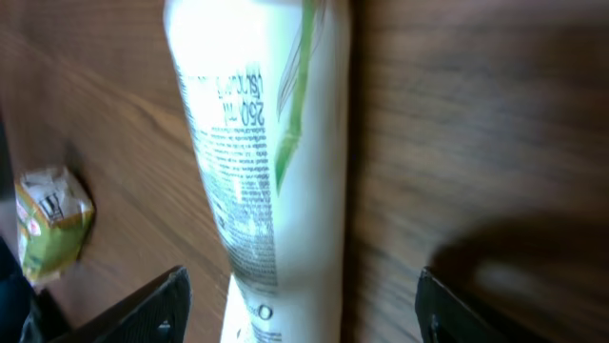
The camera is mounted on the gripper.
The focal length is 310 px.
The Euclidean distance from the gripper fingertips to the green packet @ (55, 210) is 24.5 cm.
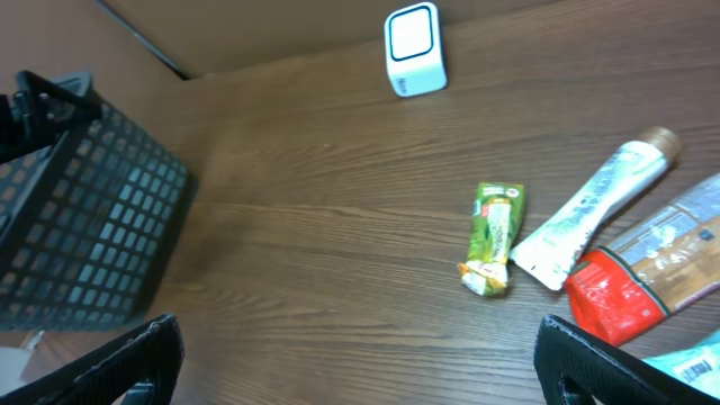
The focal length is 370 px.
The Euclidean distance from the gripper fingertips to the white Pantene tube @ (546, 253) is 37.2 cm.
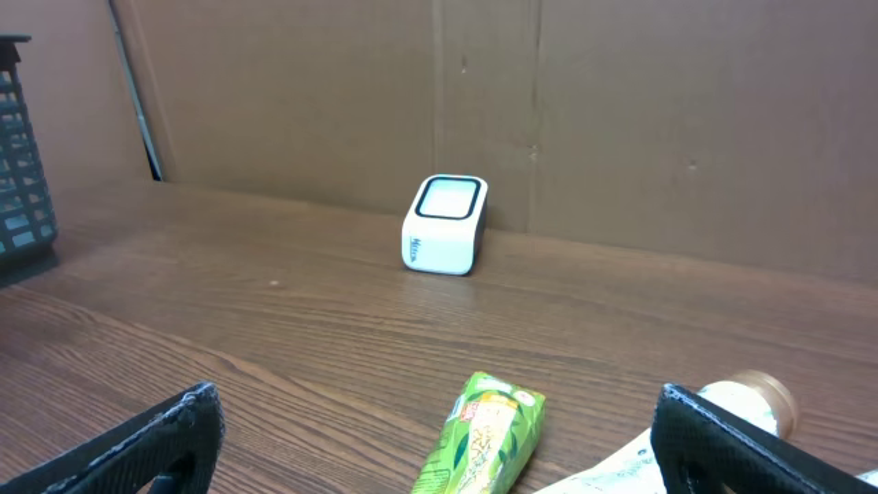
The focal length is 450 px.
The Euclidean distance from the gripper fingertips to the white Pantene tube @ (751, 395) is 28.4 cm.
